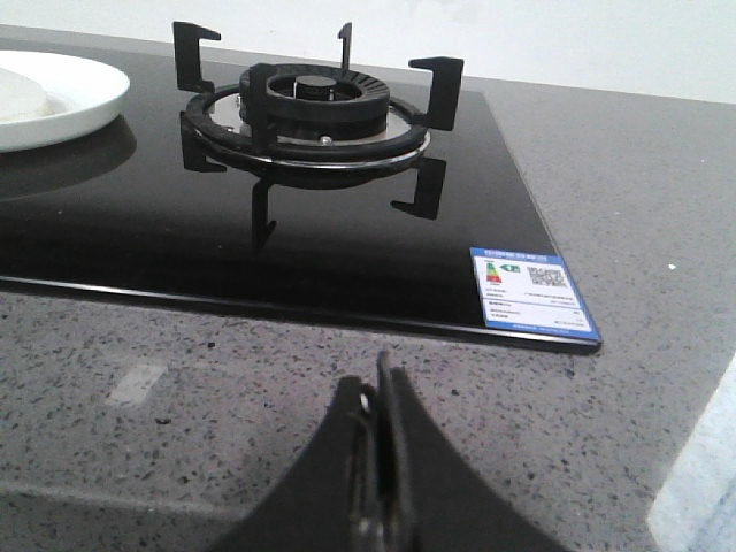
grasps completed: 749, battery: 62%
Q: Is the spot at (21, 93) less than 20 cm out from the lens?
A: No
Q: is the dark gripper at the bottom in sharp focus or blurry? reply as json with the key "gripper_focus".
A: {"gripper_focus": "blurry"}
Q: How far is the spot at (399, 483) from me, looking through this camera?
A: ~7.4 cm
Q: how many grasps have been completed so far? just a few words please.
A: 749 grasps
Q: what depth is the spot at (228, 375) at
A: ~20.2 cm
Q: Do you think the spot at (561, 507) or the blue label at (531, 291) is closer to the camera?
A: The spot at (561, 507)
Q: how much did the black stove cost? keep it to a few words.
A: can't tell from the photo
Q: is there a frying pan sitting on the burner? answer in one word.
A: no
